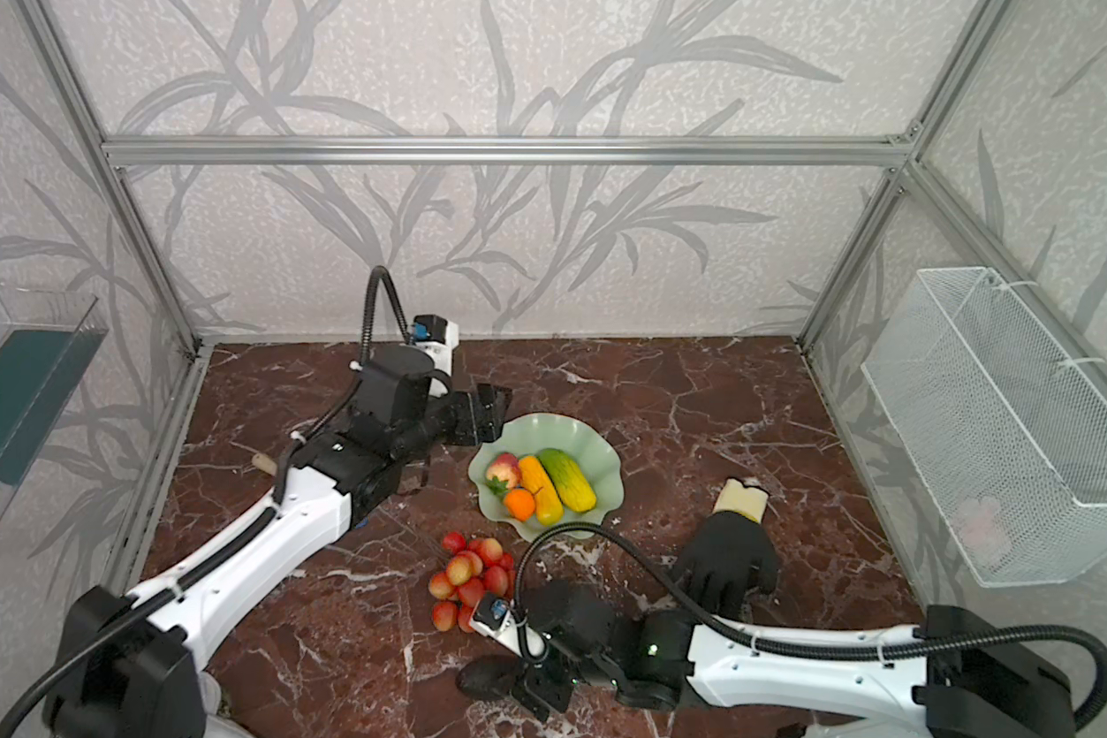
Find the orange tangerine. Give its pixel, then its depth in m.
(519, 503), 0.975 m
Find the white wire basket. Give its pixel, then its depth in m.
(1062, 496), 0.610 m
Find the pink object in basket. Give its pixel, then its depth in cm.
(982, 529), 74.8 cm
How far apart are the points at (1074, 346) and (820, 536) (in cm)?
40.0
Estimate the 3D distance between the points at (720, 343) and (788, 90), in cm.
46.1
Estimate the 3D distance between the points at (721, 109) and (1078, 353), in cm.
53.0
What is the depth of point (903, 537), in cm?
102.7
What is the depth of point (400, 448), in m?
0.65
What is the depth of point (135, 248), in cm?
106.6
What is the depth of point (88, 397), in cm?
96.9
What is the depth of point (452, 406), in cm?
71.9
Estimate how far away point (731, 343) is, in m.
1.25
